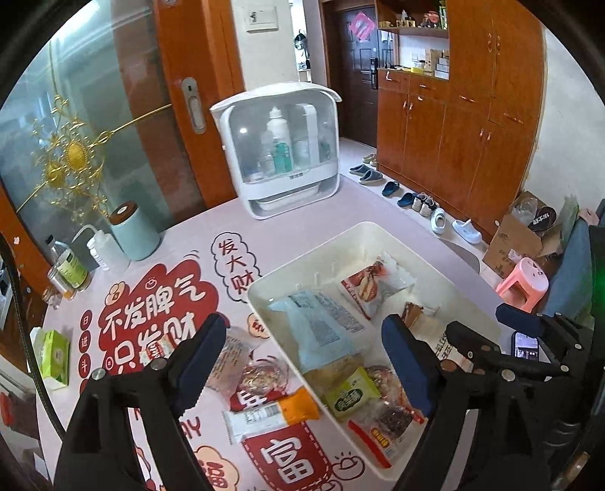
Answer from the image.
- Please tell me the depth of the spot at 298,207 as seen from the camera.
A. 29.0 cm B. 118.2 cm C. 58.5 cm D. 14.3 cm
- C.
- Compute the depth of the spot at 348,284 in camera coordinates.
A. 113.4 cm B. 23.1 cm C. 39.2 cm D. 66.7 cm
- C.
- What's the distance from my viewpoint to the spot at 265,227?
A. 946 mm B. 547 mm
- B.
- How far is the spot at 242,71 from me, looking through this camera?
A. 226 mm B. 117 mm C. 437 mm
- C.
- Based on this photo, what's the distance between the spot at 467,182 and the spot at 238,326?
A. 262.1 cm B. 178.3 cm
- B.
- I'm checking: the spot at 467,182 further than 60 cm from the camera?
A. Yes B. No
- A.
